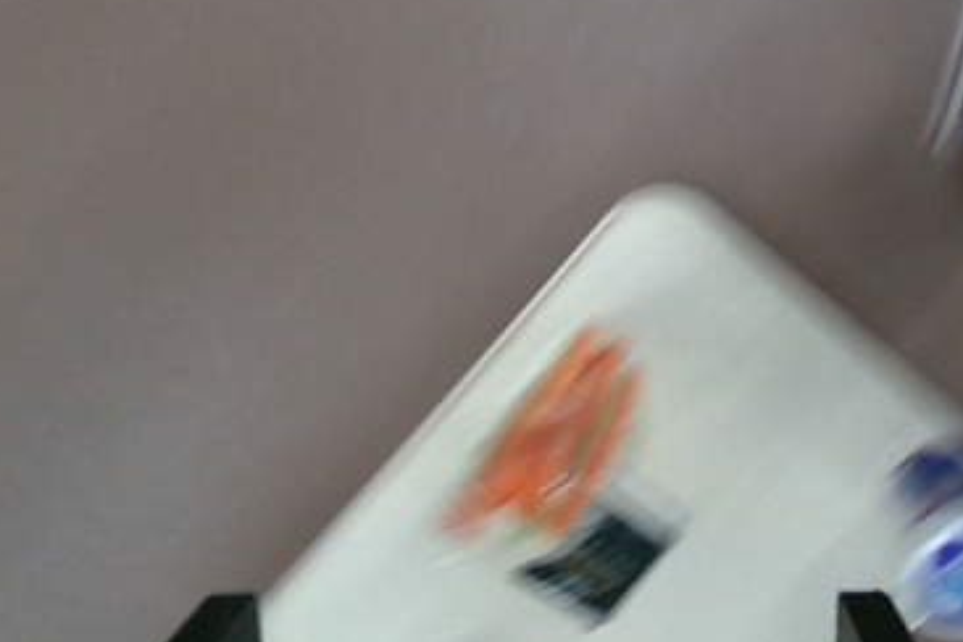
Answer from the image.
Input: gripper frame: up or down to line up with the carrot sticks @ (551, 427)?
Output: You'd move down.
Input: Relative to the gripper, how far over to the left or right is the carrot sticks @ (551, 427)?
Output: I'd say 3.0 centimeters to the left.
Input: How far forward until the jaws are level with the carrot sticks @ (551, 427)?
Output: Close to 37.0 centimeters.
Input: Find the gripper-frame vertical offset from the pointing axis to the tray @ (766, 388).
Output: Go 5.9 centimeters down.
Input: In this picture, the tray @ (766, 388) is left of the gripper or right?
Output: Confirmed: right.
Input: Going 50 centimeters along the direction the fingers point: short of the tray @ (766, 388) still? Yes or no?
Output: no
